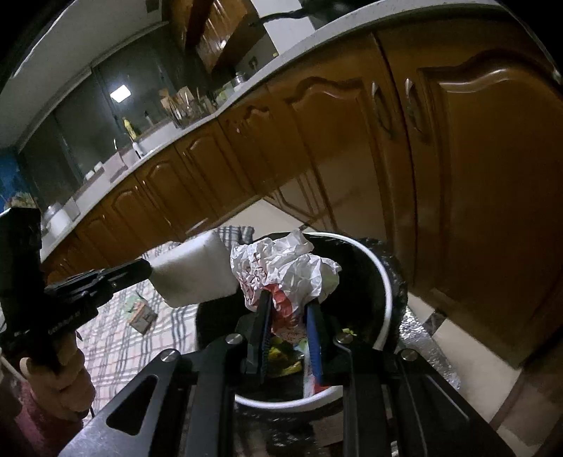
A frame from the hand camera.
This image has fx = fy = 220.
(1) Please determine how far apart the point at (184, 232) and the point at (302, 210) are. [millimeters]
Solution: Looks like 975 mm.
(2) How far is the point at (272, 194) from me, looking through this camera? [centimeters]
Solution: 135.2 cm from the camera.
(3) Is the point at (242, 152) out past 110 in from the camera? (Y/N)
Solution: N
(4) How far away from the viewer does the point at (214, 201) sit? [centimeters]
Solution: Approximately 155.4 cm.
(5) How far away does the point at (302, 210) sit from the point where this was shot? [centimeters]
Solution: Somewhere near 106.8 cm.
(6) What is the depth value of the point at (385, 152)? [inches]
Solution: 15.6 in, roughly.
